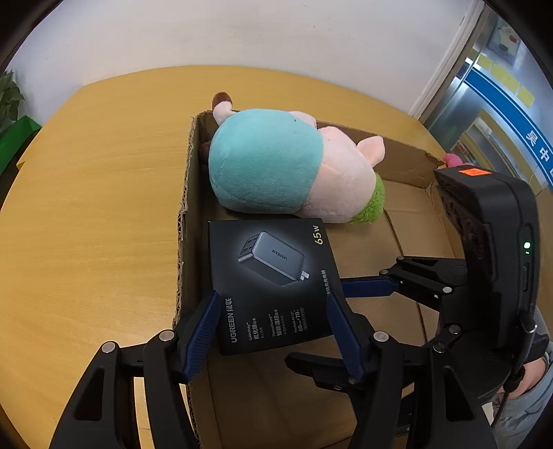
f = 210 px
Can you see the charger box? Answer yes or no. Yes
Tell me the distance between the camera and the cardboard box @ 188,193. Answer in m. It's roughly 0.141m from the lens.
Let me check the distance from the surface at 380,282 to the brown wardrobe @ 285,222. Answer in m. I'd need a view that shows the brown wardrobe, and this one doesn't.
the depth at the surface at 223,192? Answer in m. Maybe 0.178m.
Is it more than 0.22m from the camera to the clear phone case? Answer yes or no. I don't see a clear phone case.
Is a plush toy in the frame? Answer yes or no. Yes
